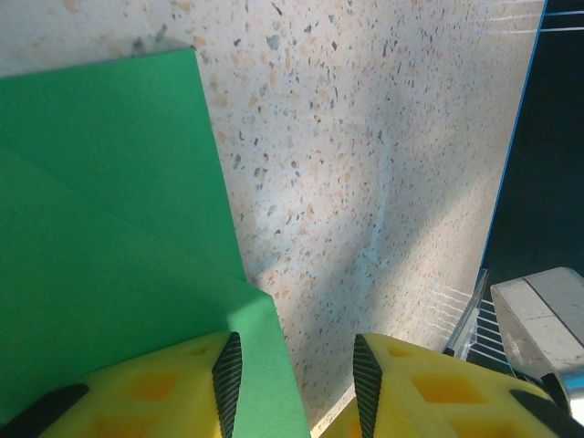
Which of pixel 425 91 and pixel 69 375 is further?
pixel 425 91

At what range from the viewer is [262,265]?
0.104m

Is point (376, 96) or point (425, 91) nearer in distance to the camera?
point (376, 96)

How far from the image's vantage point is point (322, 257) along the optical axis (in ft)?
0.434

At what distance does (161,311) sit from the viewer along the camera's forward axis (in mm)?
75

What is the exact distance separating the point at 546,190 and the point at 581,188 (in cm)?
4.1

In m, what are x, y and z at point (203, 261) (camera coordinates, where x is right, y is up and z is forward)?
(-0.020, -0.010, 0.082)

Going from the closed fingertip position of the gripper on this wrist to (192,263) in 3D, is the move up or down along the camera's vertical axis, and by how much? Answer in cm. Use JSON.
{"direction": "up", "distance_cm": 2.4}

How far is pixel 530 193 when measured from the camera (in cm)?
53.1

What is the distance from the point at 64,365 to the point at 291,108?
0.253 ft

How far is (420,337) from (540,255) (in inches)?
14.31

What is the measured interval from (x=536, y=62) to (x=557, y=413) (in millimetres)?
572

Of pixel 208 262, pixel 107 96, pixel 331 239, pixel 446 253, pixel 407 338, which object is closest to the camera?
pixel 107 96

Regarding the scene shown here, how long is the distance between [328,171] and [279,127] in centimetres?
3.1

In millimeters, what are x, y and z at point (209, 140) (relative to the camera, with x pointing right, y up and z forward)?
(-18, 17, 76)

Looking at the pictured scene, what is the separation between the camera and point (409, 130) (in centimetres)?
16.9

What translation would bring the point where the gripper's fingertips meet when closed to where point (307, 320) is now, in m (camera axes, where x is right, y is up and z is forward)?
(0.004, -0.005, 0.042)

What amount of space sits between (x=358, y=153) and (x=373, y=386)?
0.084m

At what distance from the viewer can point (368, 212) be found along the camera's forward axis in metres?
0.155

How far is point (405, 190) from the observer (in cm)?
18.5

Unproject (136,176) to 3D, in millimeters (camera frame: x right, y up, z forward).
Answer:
(-29, 8, 65)

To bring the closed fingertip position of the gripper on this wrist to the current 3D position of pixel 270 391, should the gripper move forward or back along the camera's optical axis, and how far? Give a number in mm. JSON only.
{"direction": "forward", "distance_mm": 20}

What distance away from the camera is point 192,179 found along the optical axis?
0.075m

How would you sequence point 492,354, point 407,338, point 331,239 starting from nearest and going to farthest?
point 331,239 < point 407,338 < point 492,354

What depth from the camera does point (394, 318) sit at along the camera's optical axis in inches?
9.00

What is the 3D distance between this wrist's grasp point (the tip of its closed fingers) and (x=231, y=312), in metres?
0.020

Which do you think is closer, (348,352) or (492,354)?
(348,352)
